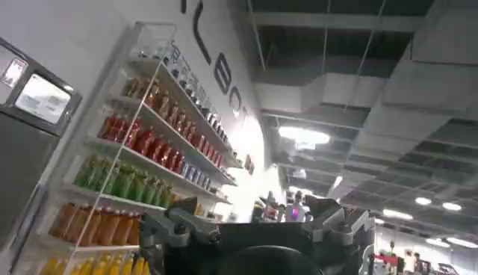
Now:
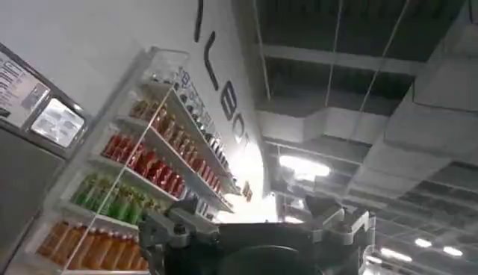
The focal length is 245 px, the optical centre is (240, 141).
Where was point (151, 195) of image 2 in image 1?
[152, 172]
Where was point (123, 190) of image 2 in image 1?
[124, 169]
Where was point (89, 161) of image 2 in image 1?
[86, 143]
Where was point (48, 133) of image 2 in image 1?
[33, 109]
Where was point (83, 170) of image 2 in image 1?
[82, 153]
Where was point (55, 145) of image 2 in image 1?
[43, 121]
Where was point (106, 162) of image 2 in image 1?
[104, 143]
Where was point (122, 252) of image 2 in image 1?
[130, 228]
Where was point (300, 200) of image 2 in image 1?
[302, 170]
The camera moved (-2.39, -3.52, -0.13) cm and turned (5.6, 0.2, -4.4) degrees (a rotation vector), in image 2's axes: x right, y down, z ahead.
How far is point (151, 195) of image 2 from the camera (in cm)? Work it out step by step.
In image 1: (152, 172)
Lens distortion: small
With the camera's turn undone = (152, 172) rotated by (-5.6, -0.2, 4.4) degrees = (147, 190)
Disparity in y = 190 - 195 = -5 px, too small to triangulate
Depth by eye ≈ 173.5 cm
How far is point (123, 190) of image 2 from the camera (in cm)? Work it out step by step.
In image 1: (124, 169)
Lens distortion: small
With the camera's turn undone = (124, 169) rotated by (-5.6, -0.2, 4.4) degrees = (119, 184)
Disparity in y = 184 - 190 = -6 px, too small to triangulate
Depth by eye ≈ 148.3 cm
